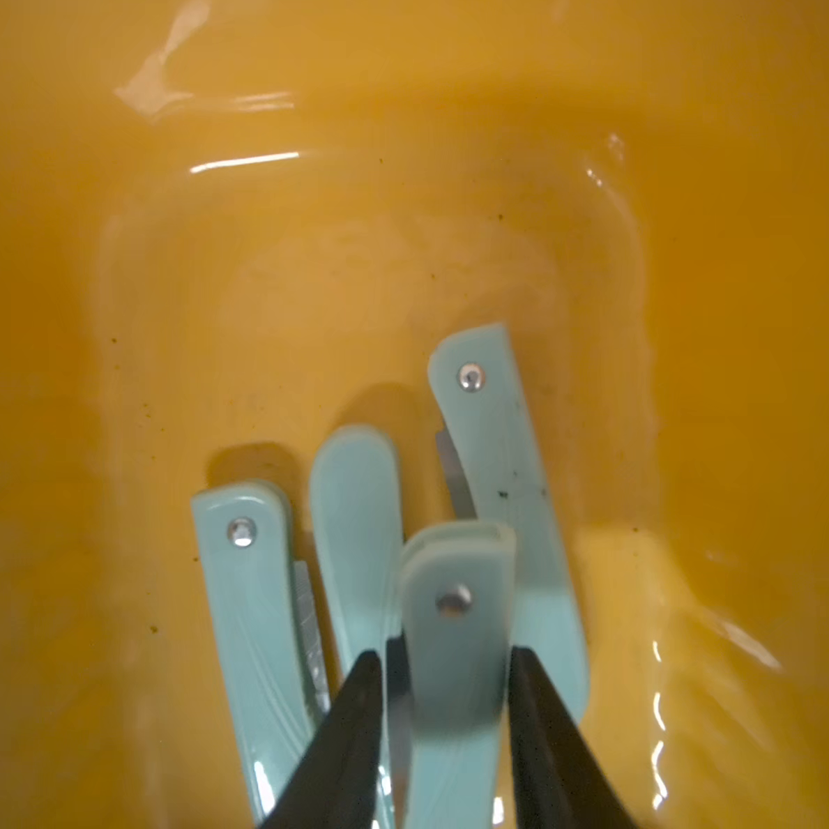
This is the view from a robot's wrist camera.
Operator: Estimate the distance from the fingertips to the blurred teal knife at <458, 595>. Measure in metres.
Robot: 0.025 metres
